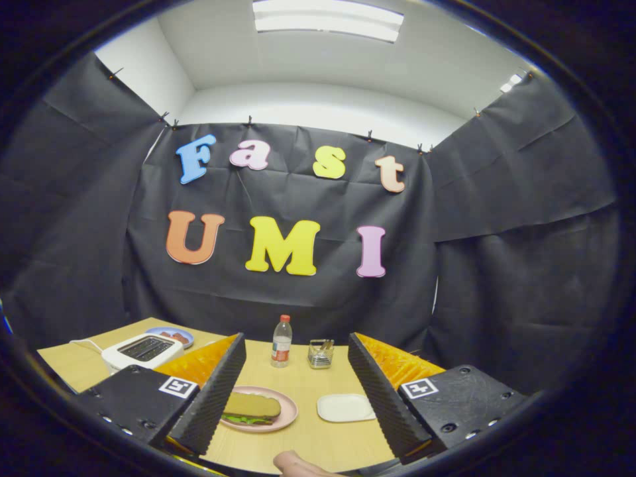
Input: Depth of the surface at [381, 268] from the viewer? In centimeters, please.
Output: about 111.5 centimeters
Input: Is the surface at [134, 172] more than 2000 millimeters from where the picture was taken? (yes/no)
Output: no
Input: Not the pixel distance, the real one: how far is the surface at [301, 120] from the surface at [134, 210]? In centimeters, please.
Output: about 124.0 centimeters
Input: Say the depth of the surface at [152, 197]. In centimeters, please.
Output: about 91.0 centimeters
